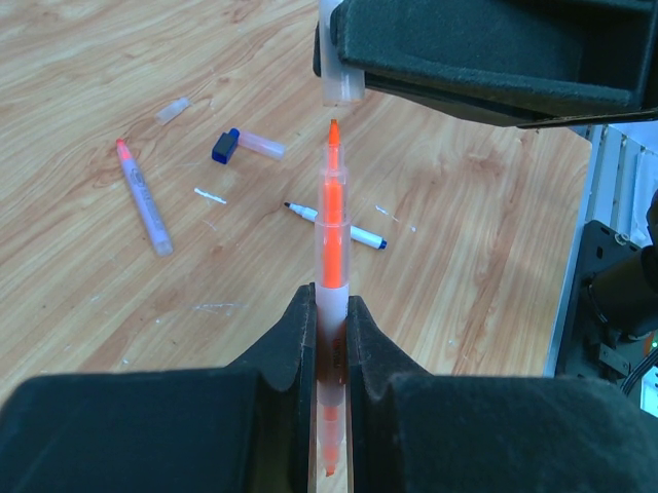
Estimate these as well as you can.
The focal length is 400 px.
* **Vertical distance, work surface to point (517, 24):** 8.7 inches
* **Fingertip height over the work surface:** 5.1 inches
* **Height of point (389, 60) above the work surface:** 8.5 inches
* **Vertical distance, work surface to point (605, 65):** 8.6 inches
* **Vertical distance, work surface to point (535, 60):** 8.5 inches
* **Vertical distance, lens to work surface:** 10.3 inches
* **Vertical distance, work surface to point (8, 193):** 0.0 inches
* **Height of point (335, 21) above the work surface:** 8.5 inches
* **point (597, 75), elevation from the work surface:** 8.5 inches
